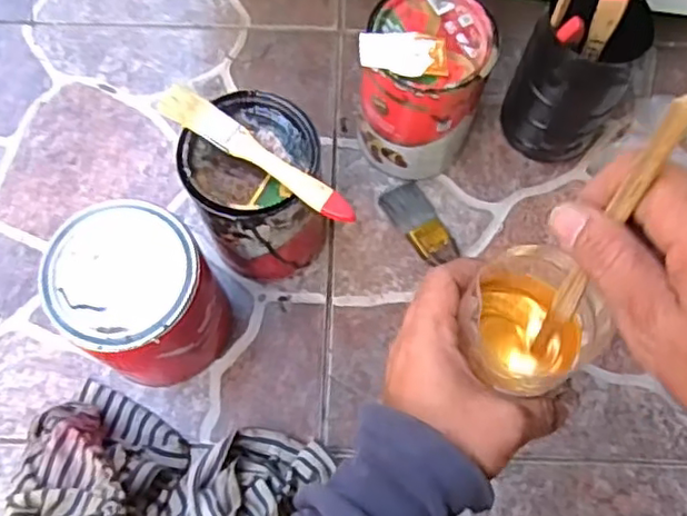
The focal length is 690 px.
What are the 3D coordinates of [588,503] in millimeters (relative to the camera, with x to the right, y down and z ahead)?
(190, 190, 536)

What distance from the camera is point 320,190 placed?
1.522ft

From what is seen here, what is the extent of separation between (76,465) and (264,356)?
0.162 m

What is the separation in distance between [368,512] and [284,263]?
0.289 m

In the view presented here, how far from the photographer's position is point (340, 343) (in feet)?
1.892

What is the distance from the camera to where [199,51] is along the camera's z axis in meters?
0.684

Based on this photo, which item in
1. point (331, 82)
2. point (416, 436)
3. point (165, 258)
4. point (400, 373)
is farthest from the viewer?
point (331, 82)

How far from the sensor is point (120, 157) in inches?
25.40

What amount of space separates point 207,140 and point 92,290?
12.9 centimetres

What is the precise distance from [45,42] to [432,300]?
0.538 metres

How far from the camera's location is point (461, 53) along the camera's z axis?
524 millimetres

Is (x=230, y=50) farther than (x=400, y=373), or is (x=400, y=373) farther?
(x=230, y=50)

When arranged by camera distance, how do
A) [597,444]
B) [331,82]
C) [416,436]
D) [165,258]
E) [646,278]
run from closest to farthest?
[646,278]
[416,436]
[165,258]
[597,444]
[331,82]

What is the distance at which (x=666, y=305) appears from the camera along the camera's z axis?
21.8 cm

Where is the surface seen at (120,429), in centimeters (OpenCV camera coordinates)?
(-17.6, 13.5, 54.4)

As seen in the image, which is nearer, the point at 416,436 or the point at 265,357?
the point at 416,436

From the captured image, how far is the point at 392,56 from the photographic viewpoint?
0.515 m

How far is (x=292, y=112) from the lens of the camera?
50.2 centimetres

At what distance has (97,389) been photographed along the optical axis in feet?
1.822

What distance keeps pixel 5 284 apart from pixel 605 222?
52.4 centimetres

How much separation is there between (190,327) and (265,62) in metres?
0.308

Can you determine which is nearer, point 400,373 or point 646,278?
point 646,278

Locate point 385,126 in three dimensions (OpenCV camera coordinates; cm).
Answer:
(3.4, -10.7, 56.1)
